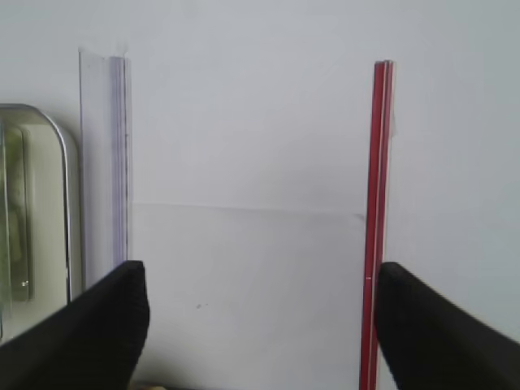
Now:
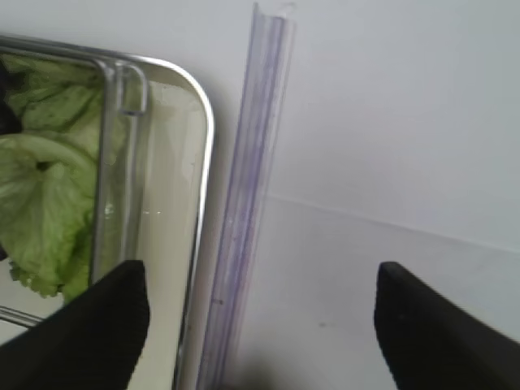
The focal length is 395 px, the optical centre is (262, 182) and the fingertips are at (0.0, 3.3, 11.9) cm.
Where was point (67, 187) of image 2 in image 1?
out of view
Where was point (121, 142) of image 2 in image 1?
out of view
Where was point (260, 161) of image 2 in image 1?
[121, 174]
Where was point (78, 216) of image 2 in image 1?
out of view
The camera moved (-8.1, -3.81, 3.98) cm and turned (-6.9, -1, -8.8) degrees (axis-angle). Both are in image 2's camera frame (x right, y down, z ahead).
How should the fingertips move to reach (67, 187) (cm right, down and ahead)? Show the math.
In image 1: out of view, so can't triangulate
Depth by eye: about 20.3 cm
Right of the camera = (x - centre x) * depth / focal length = (67 - 262) * 20.3 / 395 = -10.0 cm
Down from the camera = (y - centre y) * depth / focal length = (187 - 182) * 20.3 / 395 = 0.3 cm
Offset = (right, down, depth) - fingertips = (-10.0, 0.3, 20.3) - (0.0, 3.3, 11.9) = (-10.0, -3.0, 8.4) cm
Between the fingers? no
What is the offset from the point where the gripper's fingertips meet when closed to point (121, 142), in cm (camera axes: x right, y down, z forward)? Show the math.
In image 1: out of view, so can't triangulate
Depth by eye: about 18.9 cm
Right of the camera = (x - centre x) * depth / focal length = (121 - 262) * 18.9 / 395 = -6.7 cm
Down from the camera = (y - centre y) * depth / focal length = (142 - 182) * 18.9 / 395 = -1.9 cm
Offset = (right, down, depth) - fingertips = (-6.7, -1.9, 18.9) - (0.0, 3.3, 11.9) = (-6.7, -5.2, 7.0) cm
Between the fingers? no
